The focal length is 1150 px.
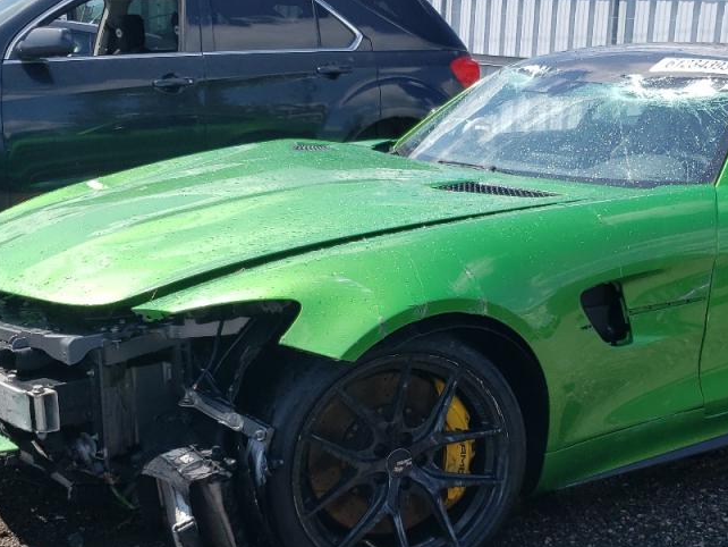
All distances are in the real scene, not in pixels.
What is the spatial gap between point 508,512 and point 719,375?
0.90m

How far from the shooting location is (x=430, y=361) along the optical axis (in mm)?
3110

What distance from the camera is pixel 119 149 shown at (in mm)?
6967

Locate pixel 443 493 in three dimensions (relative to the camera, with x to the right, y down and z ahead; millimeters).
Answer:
(226, 622, 3233)

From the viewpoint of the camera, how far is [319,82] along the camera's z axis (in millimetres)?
7429

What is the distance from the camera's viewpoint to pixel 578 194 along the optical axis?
3.63 metres

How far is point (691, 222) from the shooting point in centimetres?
356

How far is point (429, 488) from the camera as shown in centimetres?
316

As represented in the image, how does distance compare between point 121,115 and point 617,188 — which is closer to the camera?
point 617,188

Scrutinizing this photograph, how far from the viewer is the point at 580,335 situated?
3.31 m

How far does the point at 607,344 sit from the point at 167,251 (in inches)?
50.8

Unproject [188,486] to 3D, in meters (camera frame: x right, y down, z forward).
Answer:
(-0.42, 0.52, 2.82)

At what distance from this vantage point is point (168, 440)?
10.0 feet

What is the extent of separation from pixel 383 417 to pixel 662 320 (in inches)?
37.8

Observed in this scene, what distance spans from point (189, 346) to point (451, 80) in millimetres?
5047

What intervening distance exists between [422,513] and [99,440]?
2.99 ft

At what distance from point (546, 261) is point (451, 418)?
1.70 feet

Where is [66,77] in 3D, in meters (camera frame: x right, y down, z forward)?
(-1.68, -1.11, 6.87)

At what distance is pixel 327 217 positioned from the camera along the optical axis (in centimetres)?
338

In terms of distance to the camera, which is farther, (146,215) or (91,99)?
(91,99)

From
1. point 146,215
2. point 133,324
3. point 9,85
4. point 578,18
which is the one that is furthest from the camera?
point 578,18

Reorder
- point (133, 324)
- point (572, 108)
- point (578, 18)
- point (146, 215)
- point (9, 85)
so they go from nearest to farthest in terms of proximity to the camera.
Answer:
point (133, 324)
point (146, 215)
point (572, 108)
point (9, 85)
point (578, 18)

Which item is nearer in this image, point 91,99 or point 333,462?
point 333,462
